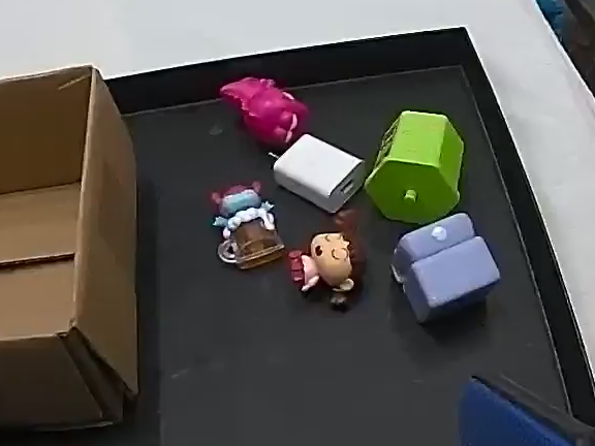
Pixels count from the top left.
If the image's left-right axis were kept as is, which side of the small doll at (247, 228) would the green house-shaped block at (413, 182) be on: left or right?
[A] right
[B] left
[A]

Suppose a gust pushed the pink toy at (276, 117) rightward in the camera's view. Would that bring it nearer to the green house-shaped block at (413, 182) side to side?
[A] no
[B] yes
[B]

